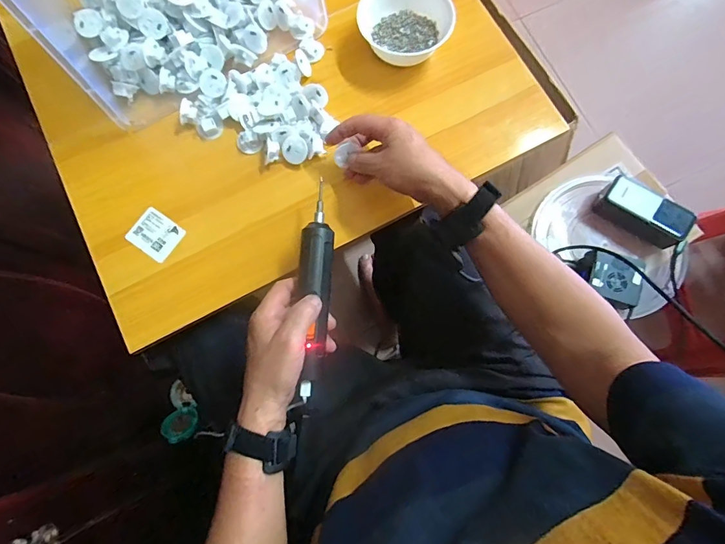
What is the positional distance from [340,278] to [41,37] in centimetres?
67.3

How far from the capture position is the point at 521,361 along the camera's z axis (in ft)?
1.642

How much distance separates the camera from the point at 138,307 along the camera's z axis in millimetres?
476

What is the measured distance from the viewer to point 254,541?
358 mm

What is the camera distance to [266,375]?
38.2 centimetres

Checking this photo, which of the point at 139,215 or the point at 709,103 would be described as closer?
the point at 139,215

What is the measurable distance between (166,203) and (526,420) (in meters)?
0.481

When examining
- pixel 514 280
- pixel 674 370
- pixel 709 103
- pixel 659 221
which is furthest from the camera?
pixel 709 103

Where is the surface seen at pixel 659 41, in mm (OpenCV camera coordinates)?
(905, -700, 1246)

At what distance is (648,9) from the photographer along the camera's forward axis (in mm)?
1211

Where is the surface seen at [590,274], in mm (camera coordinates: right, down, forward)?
(339, 4, 610)

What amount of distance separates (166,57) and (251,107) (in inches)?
4.70

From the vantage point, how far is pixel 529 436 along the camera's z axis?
0.364 meters

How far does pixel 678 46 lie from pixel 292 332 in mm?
1477

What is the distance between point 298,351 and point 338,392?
0.463 ft

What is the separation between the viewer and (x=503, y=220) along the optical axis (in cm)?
40.4

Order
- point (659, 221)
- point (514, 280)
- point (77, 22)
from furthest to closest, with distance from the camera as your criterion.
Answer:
point (659, 221) > point (77, 22) > point (514, 280)

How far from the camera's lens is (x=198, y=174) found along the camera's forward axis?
517 millimetres

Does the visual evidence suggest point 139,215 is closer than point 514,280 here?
No

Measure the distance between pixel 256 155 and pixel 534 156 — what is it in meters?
0.627

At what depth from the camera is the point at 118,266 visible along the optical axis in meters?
0.486

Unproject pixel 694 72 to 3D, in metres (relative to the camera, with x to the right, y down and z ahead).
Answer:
(0.986, -0.593, 1.218)

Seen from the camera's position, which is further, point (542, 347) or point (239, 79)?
point (239, 79)
